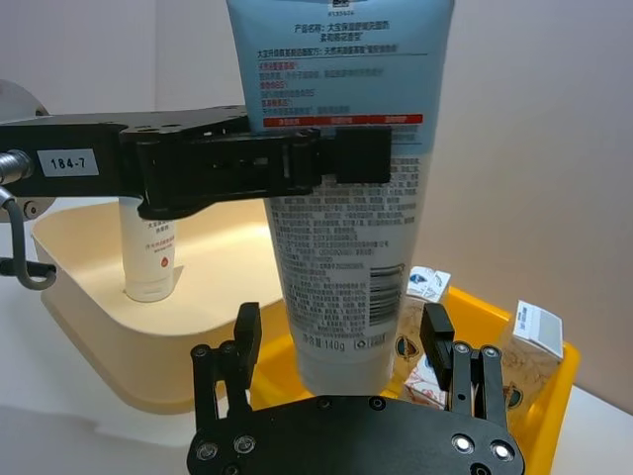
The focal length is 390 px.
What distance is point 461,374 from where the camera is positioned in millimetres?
139

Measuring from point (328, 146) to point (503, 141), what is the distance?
1.148 feet

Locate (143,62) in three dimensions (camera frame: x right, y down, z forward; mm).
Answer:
(-322, -323, 711)

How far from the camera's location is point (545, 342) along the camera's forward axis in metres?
0.28

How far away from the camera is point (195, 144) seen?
10.5 cm

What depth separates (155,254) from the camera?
0.39 metres

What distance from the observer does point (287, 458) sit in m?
0.10

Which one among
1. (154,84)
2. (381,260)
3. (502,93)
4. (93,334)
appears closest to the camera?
(381,260)

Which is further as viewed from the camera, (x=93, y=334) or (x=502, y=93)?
(x=502, y=93)

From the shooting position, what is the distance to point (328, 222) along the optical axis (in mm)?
131

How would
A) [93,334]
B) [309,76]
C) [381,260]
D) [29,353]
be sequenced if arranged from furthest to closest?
[29,353], [93,334], [381,260], [309,76]

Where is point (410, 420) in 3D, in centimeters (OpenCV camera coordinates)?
(2.7, 5.3, 11.2)

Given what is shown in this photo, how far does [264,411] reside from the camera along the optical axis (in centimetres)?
11.7

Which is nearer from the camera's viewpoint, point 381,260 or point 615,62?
point 381,260

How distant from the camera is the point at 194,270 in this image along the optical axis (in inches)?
18.99

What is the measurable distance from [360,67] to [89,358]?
32.9 centimetres

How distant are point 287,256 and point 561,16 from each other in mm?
366

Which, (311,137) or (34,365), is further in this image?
(34,365)

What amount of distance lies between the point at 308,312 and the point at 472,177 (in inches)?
13.29

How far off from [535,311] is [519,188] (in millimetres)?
143

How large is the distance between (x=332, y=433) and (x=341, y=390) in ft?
0.20

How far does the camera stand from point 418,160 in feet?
0.40

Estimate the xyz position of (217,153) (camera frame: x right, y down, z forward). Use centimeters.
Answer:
(-2.8, -2.3, 10.6)
